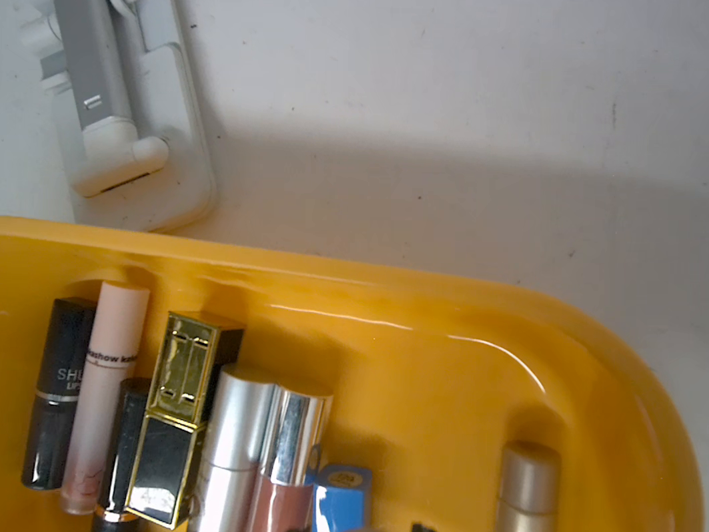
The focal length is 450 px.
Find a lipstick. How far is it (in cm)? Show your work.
Pixel: (75, 310)
Opposite edges: (38, 489), (75, 297)
Span in pixels = sqrt((75 - 38)**2 + (489 - 297)**2) = 196 px
True span ~ 7.7 cm
Depth = focal length * true span / span in pixels = 450 * 7.7 / 196 = 17.7 cm
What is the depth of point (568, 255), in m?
0.164
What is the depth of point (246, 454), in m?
0.166
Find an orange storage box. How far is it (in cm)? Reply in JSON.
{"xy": [461, 365], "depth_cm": 16.9}
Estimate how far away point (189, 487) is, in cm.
17.1
